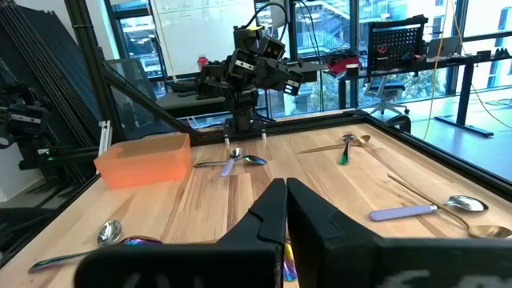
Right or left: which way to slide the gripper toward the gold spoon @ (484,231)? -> Right.
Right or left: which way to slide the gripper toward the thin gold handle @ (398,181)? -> Right.
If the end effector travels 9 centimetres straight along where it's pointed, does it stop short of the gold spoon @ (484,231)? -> Yep.
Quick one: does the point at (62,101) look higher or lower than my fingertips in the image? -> Higher.
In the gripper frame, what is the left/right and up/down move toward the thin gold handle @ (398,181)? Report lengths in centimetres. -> Right: 23.2 centimetres; down: 16.4 centimetres.
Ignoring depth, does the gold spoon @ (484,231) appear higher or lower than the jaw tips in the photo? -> Lower.
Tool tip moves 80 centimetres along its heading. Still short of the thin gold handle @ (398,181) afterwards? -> Nope.
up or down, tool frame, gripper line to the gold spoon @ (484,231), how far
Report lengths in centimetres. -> Down: 15.6 centimetres.
